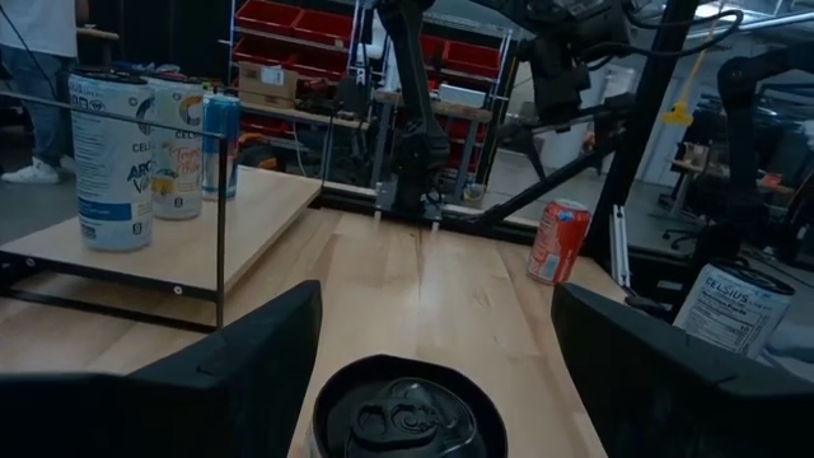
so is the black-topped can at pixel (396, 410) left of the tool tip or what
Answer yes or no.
Yes
